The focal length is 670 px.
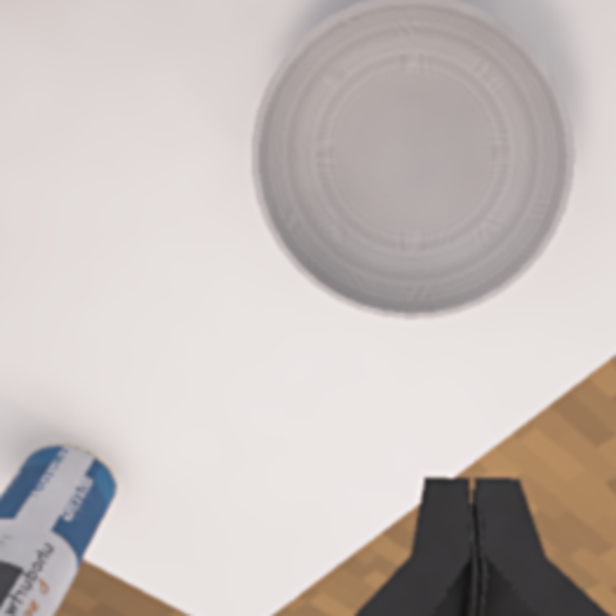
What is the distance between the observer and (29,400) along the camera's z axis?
1.300 ft

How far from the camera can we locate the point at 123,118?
317mm

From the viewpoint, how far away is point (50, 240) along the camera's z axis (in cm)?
34.9

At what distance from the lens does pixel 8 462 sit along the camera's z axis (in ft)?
1.376

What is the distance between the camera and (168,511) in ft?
1.393

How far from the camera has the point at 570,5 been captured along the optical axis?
0.269 metres
